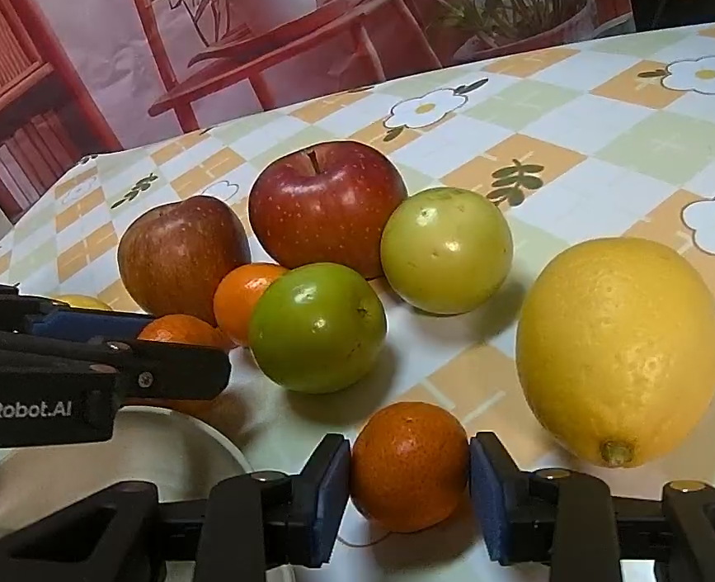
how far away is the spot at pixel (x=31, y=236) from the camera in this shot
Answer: 541 millimetres
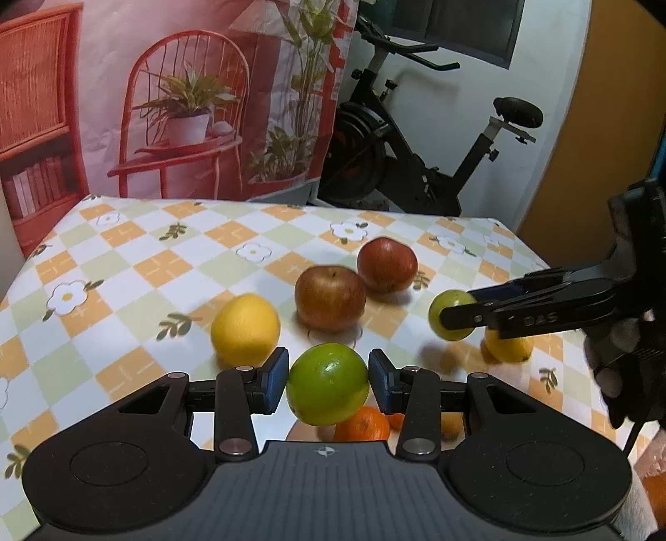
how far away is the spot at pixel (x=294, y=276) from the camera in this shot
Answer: 360 millimetres
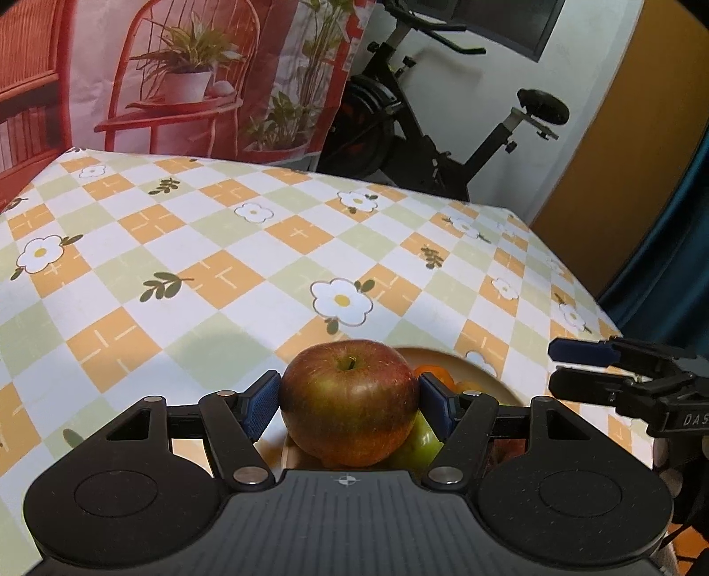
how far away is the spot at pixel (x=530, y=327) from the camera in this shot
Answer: 356 millimetres
